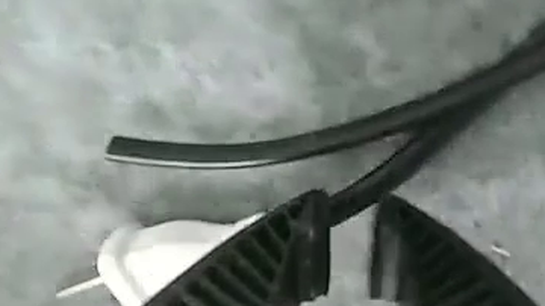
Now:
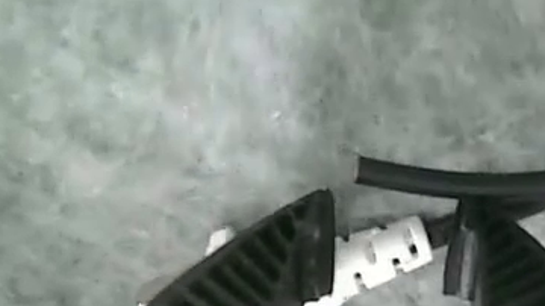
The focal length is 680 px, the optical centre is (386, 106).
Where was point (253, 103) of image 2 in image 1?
[31, 130]
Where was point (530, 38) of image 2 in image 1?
[258, 43]
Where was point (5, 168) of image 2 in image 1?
out of view
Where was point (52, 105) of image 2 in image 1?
out of view
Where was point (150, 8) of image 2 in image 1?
out of view
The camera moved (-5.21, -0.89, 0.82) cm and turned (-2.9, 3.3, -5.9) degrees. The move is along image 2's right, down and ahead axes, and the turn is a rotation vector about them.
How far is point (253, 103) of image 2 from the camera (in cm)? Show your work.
Match in image 1: (31, 130)
Lens distortion: small
Corrected for the turn = (31, 130) rotated by (2.9, -3.3, 5.9) degrees = (-20, 56)
Disparity in x = -20 − 253 = -273 px
Pixels from centre = -20 − 386 = -406 px
Depth = (focal length × move right − pixels from centre × move ahead) / disparity = (680 × (-5.21) − (-406) × 0.82) / (-273) = (-3542.8 − (-332.92)) / (-273) = -3209.88 / (-273) = 11.8 cm
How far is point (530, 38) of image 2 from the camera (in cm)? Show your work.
Match in image 1: (258, 43)
Lens distortion: small
Corrected for the turn = (258, 43) rotated by (2.9, -3.3, 5.9) degrees = (225, -8)
Disparity in x = 225 − 530 = -305 px
Pixels from centre = 225 − 386 = -161 px
Depth = (focal length × move right − pixels from centre × move ahead) / disparity = (680 × (-5.21) − (-161) × 0.82) / (-305) = (-3542.8 − (-132.02)) / (-305) = -3410.78 / (-305) = 11.2 cm
